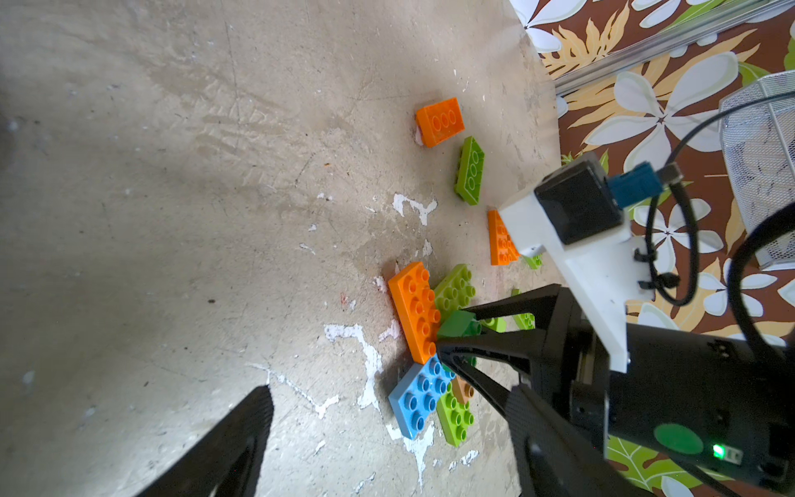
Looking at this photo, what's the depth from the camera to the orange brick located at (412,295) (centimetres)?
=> about 19.9 cm
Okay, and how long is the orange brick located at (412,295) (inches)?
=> about 2.6 in
